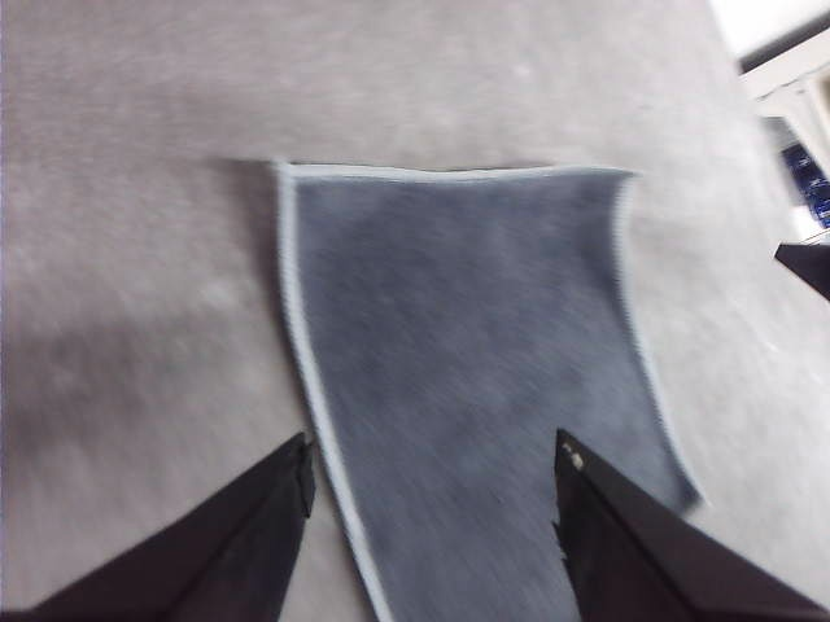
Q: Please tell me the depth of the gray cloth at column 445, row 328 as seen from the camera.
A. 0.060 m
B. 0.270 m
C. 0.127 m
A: B. 0.270 m
